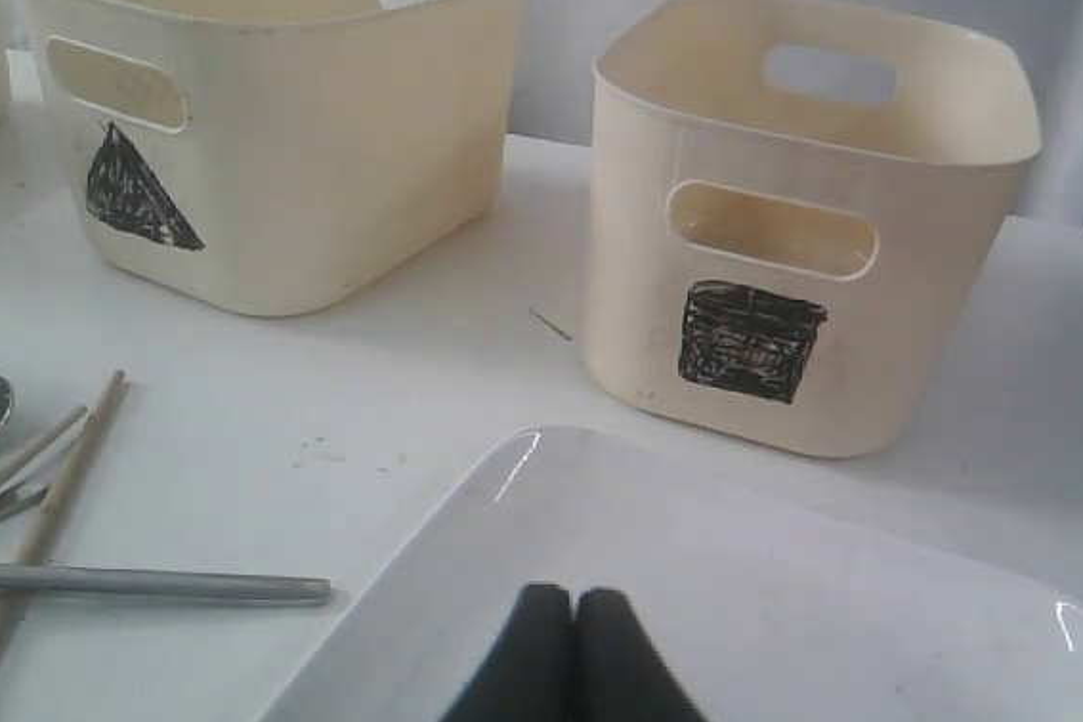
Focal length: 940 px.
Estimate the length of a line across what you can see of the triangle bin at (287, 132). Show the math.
Real size ≈ 23.7 cm
Edges: (62, 148), (501, 148)
Size in pixels = 501 - 62 = 439 px
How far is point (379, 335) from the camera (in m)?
0.484
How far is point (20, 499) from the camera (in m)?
0.355
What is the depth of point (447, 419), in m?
0.428
